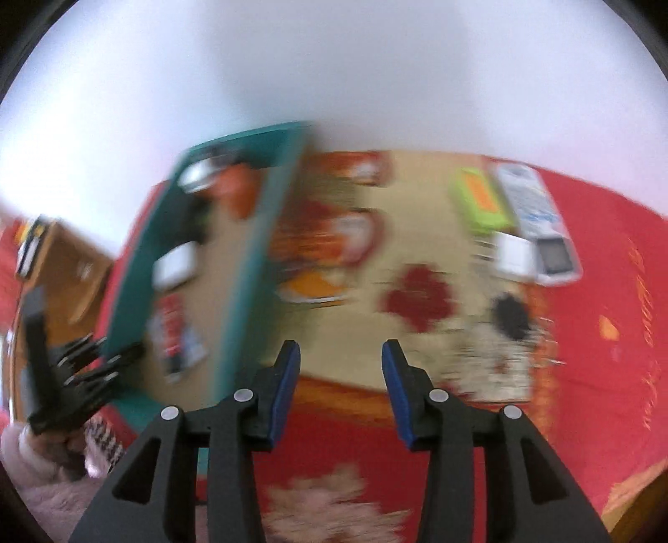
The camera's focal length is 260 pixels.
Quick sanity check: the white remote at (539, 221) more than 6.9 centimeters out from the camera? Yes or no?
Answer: Yes
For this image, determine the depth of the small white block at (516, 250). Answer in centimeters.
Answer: Around 16.5 centimeters
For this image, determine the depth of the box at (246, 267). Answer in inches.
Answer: Around 6.5 inches
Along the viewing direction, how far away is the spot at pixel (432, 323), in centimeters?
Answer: Around 17.8 centimeters
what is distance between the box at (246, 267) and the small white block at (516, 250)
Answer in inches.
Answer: Around 7.9 inches
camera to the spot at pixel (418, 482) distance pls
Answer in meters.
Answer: Around 0.135 meters
